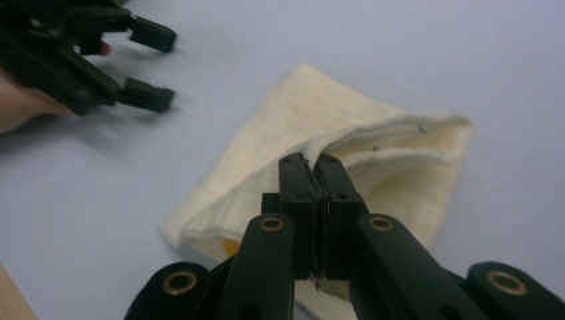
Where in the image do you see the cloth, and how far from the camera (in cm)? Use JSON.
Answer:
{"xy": [300, 126], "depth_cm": 22.8}

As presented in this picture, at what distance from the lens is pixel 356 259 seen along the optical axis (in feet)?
0.240

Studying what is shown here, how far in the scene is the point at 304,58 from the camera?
266mm

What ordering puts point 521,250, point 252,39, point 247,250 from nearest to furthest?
point 247,250
point 521,250
point 252,39

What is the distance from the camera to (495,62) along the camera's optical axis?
23.0 cm

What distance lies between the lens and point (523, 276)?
56mm

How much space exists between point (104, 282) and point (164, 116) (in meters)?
0.138

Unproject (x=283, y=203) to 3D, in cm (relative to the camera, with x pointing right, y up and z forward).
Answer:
(0.0, -1.2, 7.8)

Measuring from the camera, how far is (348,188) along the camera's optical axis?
0.270 ft

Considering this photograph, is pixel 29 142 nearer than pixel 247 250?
No

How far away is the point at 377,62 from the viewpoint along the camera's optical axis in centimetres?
24.9

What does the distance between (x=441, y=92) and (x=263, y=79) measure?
5.81 inches

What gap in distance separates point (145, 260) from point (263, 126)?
13.0 centimetres

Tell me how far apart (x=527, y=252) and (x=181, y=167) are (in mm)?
234

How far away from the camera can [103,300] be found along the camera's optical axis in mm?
190

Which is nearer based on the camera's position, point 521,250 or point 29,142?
point 521,250

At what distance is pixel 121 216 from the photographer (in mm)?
218

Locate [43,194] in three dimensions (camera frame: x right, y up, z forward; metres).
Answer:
(-0.198, -0.029, 0.238)
